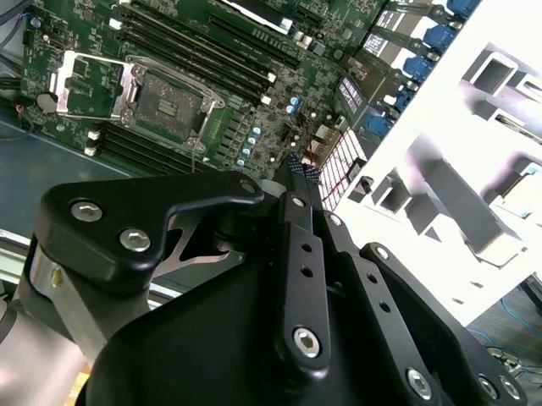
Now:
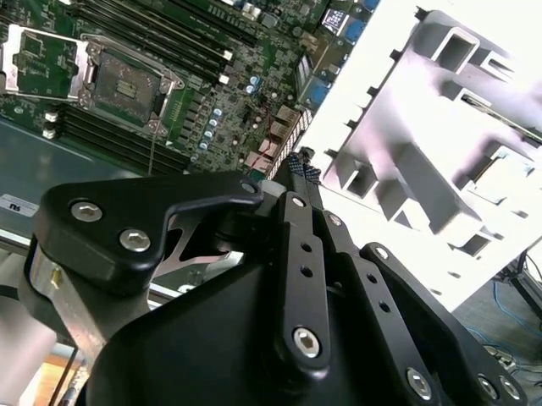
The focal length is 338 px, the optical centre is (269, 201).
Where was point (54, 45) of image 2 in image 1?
[99, 66]
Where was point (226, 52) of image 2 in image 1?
[270, 75]
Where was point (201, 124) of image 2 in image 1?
[238, 142]
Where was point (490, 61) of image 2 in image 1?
[526, 83]
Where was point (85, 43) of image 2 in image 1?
[132, 65]
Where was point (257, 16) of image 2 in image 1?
[309, 44]
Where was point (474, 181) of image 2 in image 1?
[503, 196]
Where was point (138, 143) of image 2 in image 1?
[175, 159]
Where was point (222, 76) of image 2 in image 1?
[264, 97]
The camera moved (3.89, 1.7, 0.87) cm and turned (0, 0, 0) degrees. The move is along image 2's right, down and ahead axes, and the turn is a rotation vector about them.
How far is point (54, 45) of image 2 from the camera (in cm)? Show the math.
Same point in image 1: (99, 66)
Lens distortion: small
Corrected for the turn = (99, 66) rotated by (0, 0, 0) degrees = (99, 66)
Parallax in x = 99 - 54 = 45 px
Pixels from centre = 99 - 269 = -170 px
Depth = (focal length * move right - pixels from centre * move ahead) / parallax = (338 * 3.89 - (-170) * 0.87) / 45 = (1314.82 - (-147.9)) / 45 = 1462.72 / 45 = 32.5 cm
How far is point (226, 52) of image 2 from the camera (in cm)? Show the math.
Same point in image 1: (270, 75)
Lens distortion: small
Corrected for the turn = (270, 75) rotated by (0, 0, 0) degrees = (270, 75)
Parallax in x = 270 - 226 = 44 px
Pixels from centre = 270 - 269 = 1 px
Depth = (focal length * move right - pixels from centre * move ahead) / parallax = (338 * 3.89 - 1 * 0.87) / 44 = (1314.82 - 0.87) / 44 = 1313.95 / 44 = 29.9 cm
